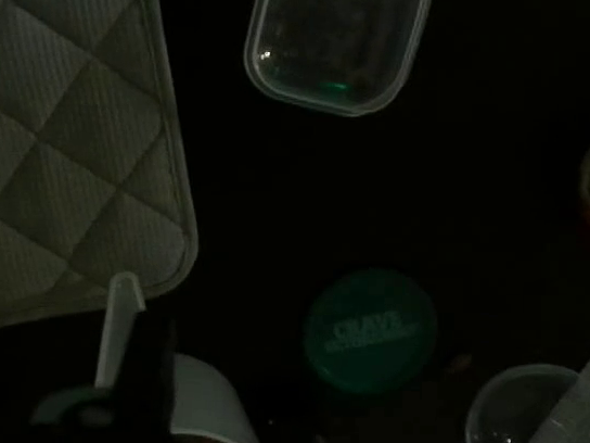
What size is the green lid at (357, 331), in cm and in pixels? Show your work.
Real size ≈ 8.5 cm
Opposite edges: (305, 331), (435, 331)
Apparent size = 435 − 305 = 130 px
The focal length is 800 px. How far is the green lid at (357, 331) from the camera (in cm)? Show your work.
Depth = focal length × real size ÷ apparent size = 800 × 8.5 ÷ 130 = 52.3 cm
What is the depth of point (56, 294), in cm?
47.1
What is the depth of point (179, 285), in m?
0.491
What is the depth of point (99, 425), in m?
0.112
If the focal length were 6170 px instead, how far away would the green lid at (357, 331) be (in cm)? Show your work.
Depth = focal length × real size ÷ apparent size = 6170 × 8.5 ÷ 130 = 403.4 cm
